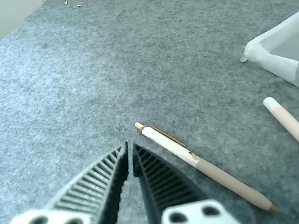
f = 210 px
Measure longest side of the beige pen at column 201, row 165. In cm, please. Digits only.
13.4
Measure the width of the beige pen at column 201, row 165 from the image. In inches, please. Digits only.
0.4
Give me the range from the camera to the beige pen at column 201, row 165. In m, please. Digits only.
0.169
